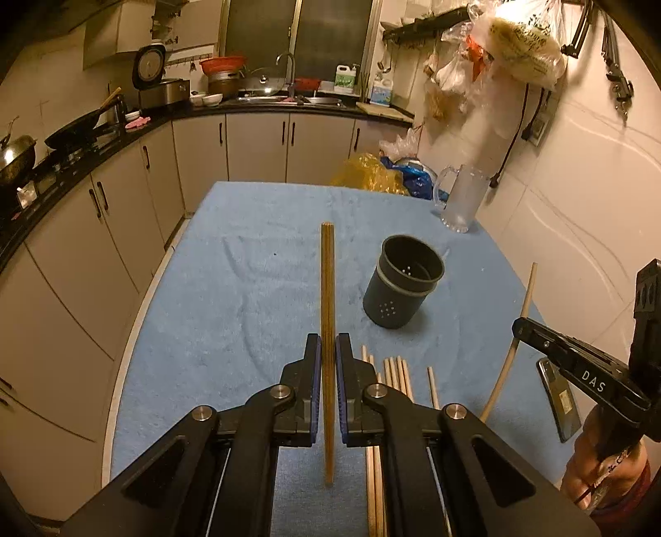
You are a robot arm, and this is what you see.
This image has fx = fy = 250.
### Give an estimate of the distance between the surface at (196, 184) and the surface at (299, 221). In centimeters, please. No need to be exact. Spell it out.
One hundred thirty-two centimetres.

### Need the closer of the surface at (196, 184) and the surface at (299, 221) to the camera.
The surface at (299, 221).

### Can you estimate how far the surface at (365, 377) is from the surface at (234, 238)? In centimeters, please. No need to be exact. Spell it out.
Thirty-eight centimetres.

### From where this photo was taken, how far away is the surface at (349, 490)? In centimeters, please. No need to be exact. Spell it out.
Eighteen centimetres.

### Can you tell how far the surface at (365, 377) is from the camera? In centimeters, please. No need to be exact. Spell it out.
Nine centimetres.

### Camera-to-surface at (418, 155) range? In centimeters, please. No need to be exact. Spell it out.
One hundred nineteen centimetres.

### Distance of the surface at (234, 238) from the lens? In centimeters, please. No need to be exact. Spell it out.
Forty-one centimetres.

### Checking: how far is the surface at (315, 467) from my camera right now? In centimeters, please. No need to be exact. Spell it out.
Twenty centimetres.

